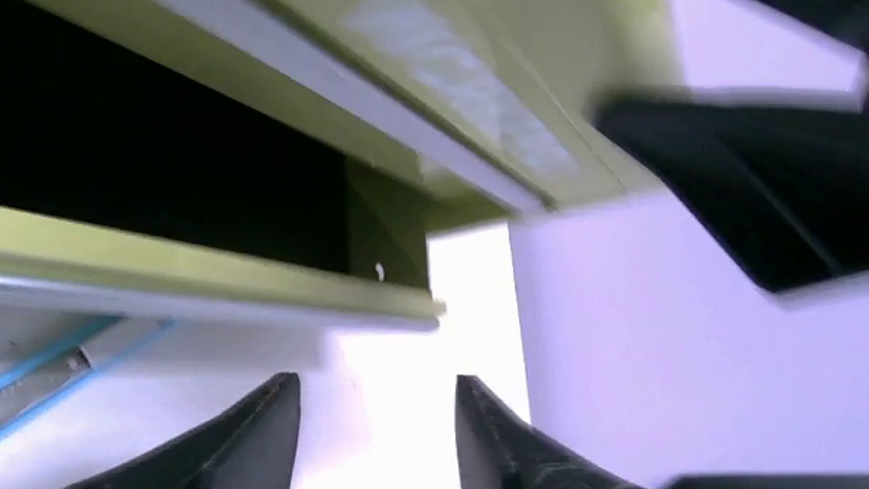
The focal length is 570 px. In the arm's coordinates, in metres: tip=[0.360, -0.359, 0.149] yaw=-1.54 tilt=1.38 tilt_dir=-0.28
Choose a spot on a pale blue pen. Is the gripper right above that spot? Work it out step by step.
Pale blue pen: pixel (45, 379)
Where the gripper would land: (89, 421)
Error right in the picture ≈ -0.020 m
Error up in the picture ≈ 0.012 m
Picture right, in the arm's axes = (cos(yaw), sin(yaw)) = (cos(-1.54), sin(-1.54)) = (0.031, -1.000)
Picture up, in the arm's axes = (-sin(yaw), cos(yaw)) = (1.000, 0.031)
Move = error right * picture right + error up * picture up = -0.020 * (0.031, -1.000) + 0.012 * (1.000, 0.031) = (0.011, 0.020) m
Target = tip + move = (0.360, -0.359) + (0.011, 0.020) = (0.371, -0.339) m
Distance to move = sqrt(0.011^2 + 0.020^2) = 0.023 m
Lined up (within 0.02 m)? 0.023 >= 0.02, so no
